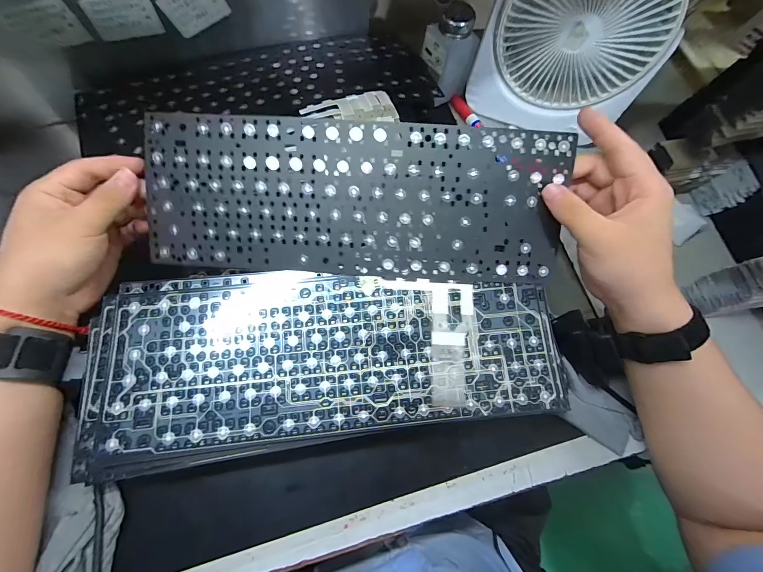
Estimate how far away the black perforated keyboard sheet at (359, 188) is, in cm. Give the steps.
Endpoints: (145, 152), (571, 177)
Actual size ≈ 35.0 cm
Size in pixels = √((571 − 145)² + (177 − 152)²) = 427 px
Focal length ≈ 320 px
Depth = focal length × actual size ÷ size in pixels = 320 × 35.0 ÷ 427 = 26.2 cm
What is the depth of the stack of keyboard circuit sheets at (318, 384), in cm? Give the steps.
Endpoints: (81, 388), (547, 316)
Actual size ≈ 38.1 cm
Size in pixels = √((547 − 81)² + (388 − 316)²) = 472 px
Depth = focal length × actual size ÷ size in pixels = 320 × 38.1 ÷ 472 = 25.8 cm
